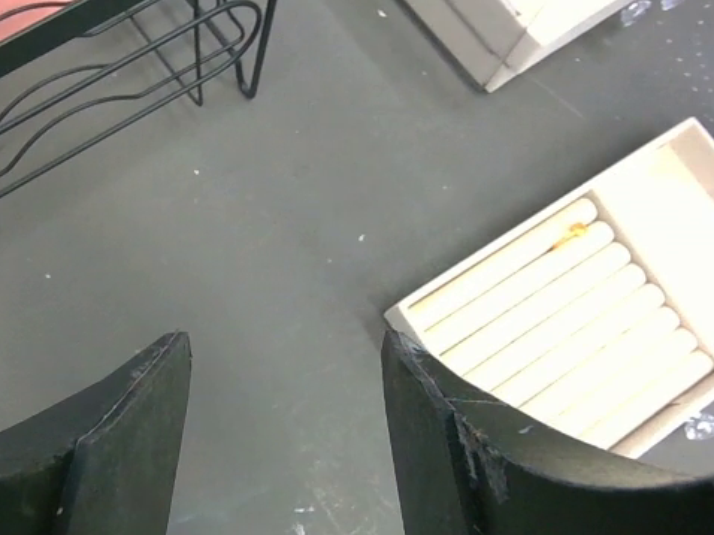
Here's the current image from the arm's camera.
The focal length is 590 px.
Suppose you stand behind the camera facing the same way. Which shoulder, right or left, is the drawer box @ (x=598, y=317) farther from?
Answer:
left
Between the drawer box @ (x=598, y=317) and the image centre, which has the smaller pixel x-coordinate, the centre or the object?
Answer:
the centre
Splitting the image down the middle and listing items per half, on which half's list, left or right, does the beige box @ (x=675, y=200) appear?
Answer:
right
